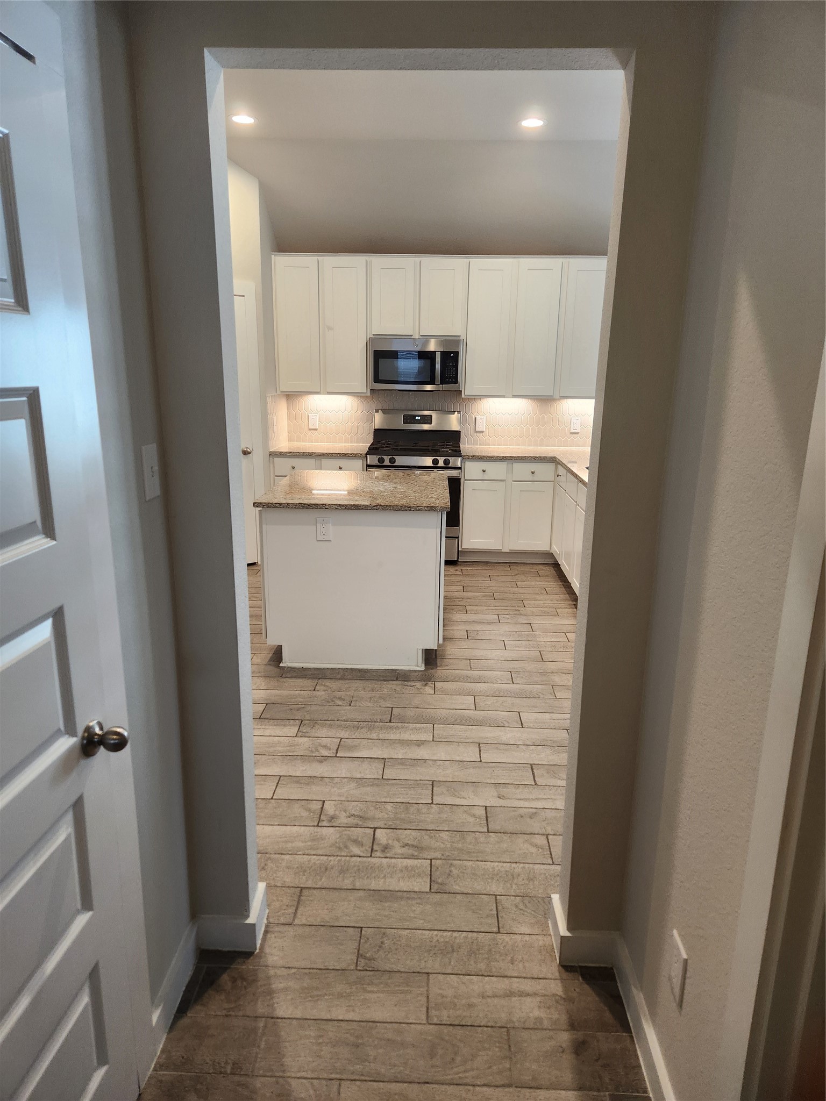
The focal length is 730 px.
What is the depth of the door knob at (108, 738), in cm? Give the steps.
Edges: (81, 738), (128, 738)
Actual size: about 9.2 cm
Size in the image = 128 - 81 = 47 px
Depth = focal length * actual size / size in the image = 730 * 9.2 / 47 = 142.9 cm
